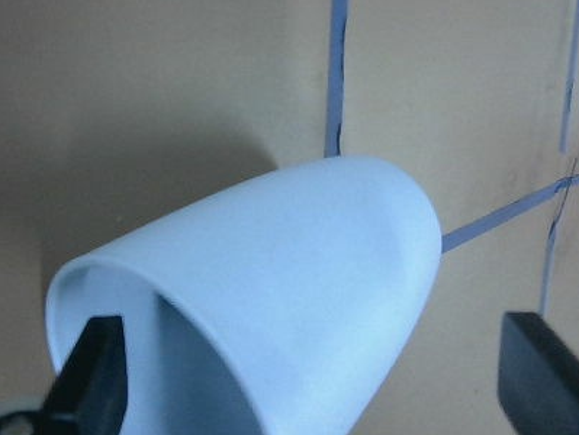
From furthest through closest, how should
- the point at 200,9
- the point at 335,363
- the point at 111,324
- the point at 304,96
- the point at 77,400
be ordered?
the point at 304,96 → the point at 200,9 → the point at 335,363 → the point at 111,324 → the point at 77,400

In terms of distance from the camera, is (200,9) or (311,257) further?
(200,9)

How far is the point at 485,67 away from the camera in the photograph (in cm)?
34.3

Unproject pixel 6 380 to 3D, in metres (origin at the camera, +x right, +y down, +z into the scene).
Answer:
(-0.074, 0.043, 0.179)

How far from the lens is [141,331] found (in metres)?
0.18

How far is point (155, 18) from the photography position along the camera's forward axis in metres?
0.19

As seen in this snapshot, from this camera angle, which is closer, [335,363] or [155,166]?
[335,363]

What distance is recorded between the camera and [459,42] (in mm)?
318

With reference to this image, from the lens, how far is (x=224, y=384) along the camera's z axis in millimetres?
194

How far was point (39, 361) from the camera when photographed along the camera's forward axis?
0.609 feet

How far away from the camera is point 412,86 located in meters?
0.30

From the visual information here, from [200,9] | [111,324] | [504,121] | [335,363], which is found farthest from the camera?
[504,121]

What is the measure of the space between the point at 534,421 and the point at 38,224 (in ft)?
0.41

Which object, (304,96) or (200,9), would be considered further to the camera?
(304,96)

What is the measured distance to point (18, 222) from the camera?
0.17 meters

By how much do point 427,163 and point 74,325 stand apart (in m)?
0.20

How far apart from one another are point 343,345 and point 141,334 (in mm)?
56

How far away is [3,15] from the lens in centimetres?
15.5

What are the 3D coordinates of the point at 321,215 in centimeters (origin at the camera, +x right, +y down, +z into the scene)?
(0.8, -0.1, 17.8)

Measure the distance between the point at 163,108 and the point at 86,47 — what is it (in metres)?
0.03

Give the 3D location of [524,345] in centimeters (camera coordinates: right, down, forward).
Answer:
(4.5, 2.5, 13.5)

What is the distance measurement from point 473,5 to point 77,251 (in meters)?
0.23
